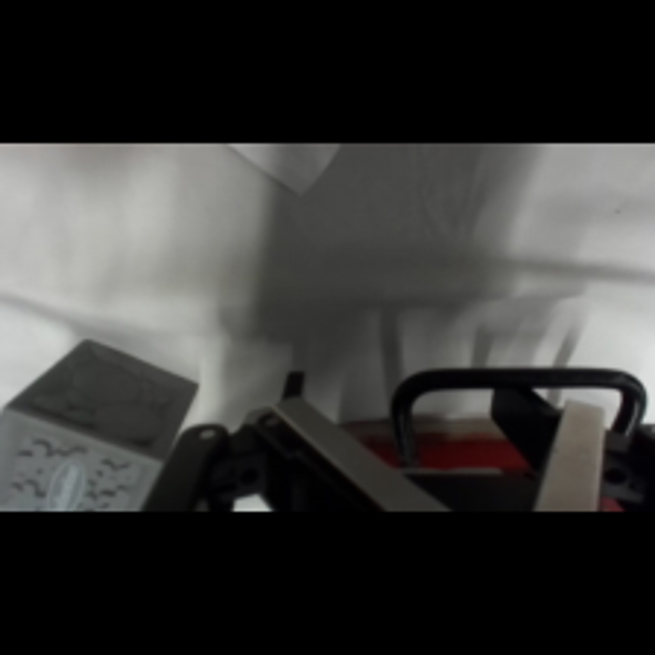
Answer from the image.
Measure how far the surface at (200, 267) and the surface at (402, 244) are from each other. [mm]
90 mm
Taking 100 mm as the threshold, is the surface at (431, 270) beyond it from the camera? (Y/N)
Y
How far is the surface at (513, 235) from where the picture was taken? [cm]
16.0 cm
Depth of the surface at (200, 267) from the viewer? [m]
0.155 m
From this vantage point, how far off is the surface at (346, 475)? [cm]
8.1 cm
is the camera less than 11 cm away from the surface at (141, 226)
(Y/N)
N
